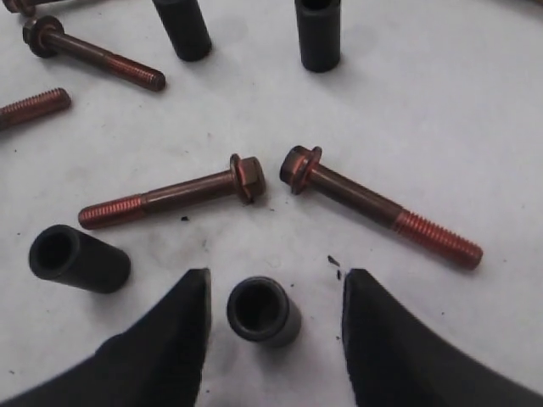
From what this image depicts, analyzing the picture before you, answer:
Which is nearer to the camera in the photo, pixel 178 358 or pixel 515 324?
pixel 178 358

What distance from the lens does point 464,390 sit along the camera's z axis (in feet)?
0.200

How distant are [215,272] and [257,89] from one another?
76 millimetres

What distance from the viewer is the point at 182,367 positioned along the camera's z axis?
83mm

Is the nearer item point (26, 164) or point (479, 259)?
point (479, 259)

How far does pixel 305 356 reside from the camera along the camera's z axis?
5.07 inches

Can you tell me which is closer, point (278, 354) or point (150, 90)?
point (278, 354)

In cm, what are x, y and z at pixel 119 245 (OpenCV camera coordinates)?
(-5.7, 2.2, 15.0)

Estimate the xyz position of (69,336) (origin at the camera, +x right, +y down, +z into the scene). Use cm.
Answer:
(-7.0, 5.1, 14.0)

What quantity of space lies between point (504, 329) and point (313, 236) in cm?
6.4

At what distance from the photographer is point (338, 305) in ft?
0.438

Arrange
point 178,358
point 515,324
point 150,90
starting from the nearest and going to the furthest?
1. point 178,358
2. point 515,324
3. point 150,90

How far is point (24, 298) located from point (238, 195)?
0.084 metres

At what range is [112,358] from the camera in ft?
0.226

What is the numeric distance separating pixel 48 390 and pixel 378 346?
5.9cm

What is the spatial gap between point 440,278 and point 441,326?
0.049 ft

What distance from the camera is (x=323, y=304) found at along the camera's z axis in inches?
5.28

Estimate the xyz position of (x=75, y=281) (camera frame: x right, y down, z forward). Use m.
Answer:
(-0.062, 0.029, 0.127)

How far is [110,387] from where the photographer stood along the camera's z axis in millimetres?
61

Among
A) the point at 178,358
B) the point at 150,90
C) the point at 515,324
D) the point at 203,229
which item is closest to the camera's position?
the point at 178,358

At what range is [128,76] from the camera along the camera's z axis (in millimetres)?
174

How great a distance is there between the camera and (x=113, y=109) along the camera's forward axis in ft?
0.571

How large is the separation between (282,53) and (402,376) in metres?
0.138
